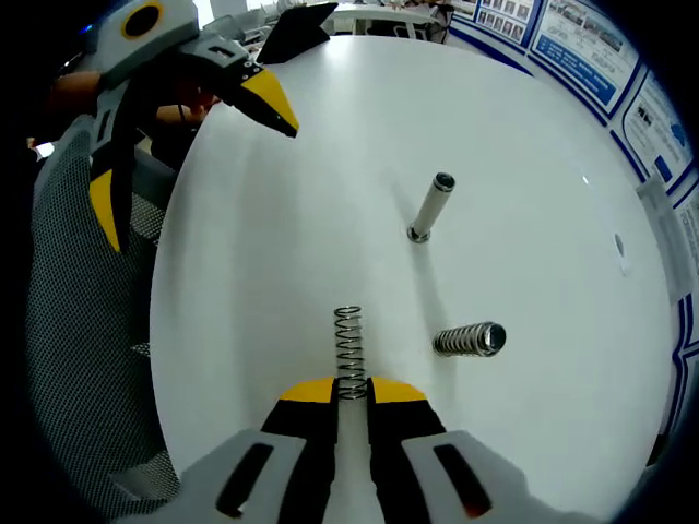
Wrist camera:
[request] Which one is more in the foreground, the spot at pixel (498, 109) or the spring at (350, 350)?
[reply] The spring at (350, 350)
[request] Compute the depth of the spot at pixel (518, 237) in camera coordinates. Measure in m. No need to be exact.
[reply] 0.16 m
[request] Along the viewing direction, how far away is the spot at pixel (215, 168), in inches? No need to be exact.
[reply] 7 in
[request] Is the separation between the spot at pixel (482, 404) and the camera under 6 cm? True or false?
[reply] False
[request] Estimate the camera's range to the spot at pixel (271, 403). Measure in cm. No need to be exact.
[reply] 12 cm
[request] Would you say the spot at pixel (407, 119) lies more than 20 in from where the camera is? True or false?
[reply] False
